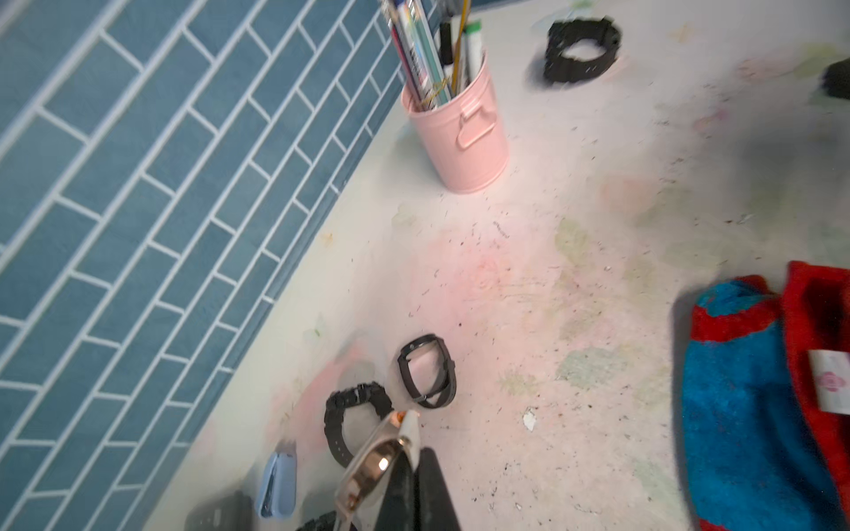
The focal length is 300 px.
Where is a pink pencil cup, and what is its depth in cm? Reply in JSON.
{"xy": [461, 131], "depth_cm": 29.2}
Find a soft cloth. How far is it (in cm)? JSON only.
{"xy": [759, 483], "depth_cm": 17.9}
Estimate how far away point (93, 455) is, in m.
0.355
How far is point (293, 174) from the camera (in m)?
0.471
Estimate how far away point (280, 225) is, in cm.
47.3
